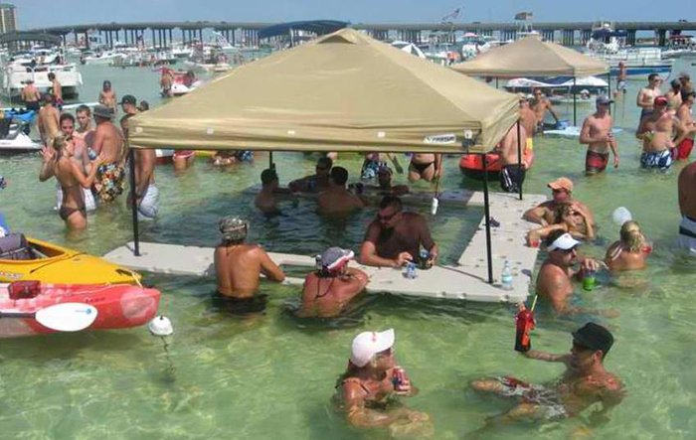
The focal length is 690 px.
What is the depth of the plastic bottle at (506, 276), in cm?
685.9
